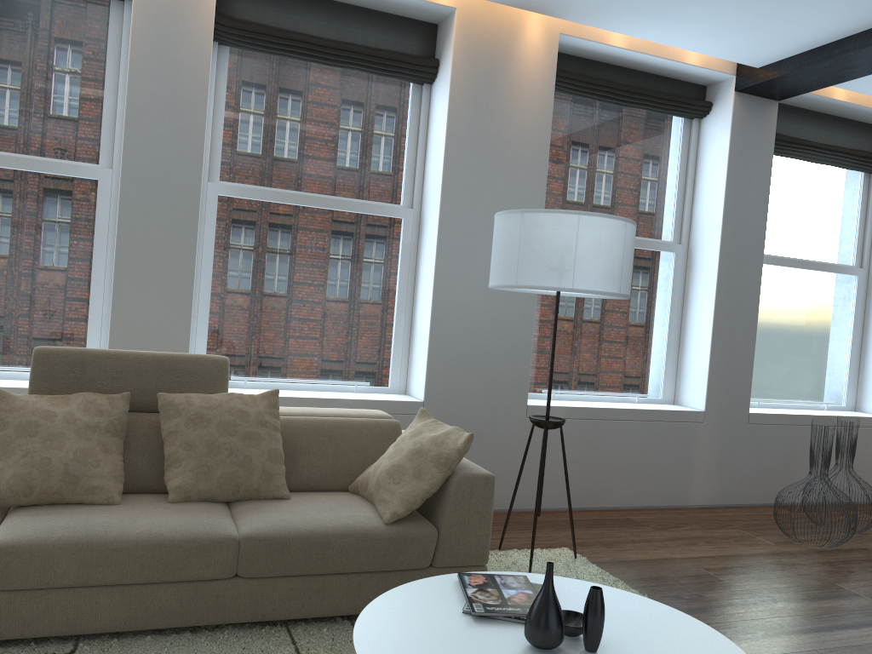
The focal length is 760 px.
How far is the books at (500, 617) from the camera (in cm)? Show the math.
Endpoints: (461, 609), (541, 586)
Physical span ≈ 24.3 cm
Span in the image = sqrt((541 - 461)^2 + (609 - 586)^2) = 83 px
Depth = focal length * physical span / span in the image = 760 * 24.3 / 83 = 222.5 cm
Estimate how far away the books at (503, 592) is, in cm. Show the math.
Endpoints: (459, 580), (540, 585)
Physical span ≈ 23.8 cm
Span in the image = sqrt((540 - 459)^2 + (585 - 580)^2) = 81 px
Depth = focal length * physical span / span in the image = 760 * 23.8 / 81 = 223.3 cm
